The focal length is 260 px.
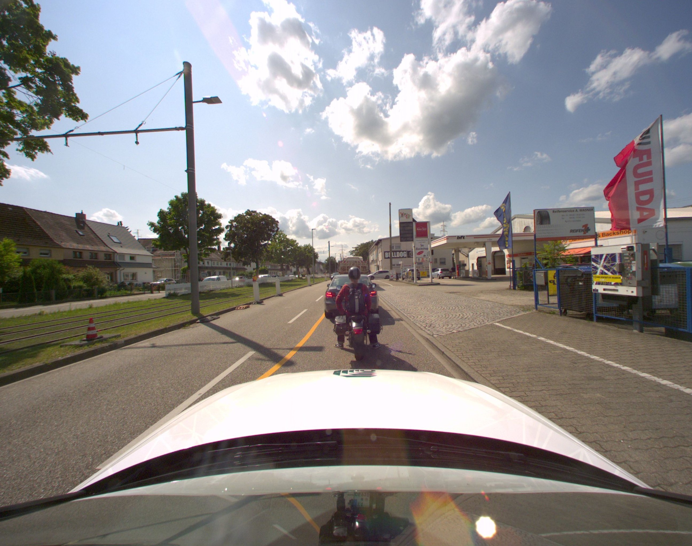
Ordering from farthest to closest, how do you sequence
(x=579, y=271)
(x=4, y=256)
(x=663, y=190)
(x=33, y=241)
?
(x=33, y=241) > (x=4, y=256) > (x=663, y=190) > (x=579, y=271)

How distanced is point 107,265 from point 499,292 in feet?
150

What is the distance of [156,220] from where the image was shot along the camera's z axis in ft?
75.9

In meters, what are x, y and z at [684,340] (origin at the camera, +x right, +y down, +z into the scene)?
(6.07, 1.23, 4.71)

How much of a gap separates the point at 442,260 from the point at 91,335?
59.6 meters

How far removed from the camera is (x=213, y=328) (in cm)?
782

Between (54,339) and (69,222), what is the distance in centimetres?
4030

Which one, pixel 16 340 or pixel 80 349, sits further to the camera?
pixel 16 340

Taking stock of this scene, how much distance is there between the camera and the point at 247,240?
127ft

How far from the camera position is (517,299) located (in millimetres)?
11070

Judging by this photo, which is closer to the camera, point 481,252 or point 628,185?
point 628,185

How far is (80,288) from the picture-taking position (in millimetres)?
22593

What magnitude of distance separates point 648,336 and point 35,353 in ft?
40.1

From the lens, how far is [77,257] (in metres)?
31.9

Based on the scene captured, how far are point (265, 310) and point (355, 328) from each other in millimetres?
7888

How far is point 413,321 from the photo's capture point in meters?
7.80

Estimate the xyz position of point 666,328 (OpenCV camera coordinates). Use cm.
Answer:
(596, 106, 489)

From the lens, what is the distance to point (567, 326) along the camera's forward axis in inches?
232

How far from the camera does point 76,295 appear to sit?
22.1 m

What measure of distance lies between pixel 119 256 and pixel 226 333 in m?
42.8

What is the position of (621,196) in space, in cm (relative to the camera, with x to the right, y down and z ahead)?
(952, -262, 911)

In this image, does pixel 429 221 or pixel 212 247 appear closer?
pixel 429 221

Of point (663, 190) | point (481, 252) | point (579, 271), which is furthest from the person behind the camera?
point (481, 252)
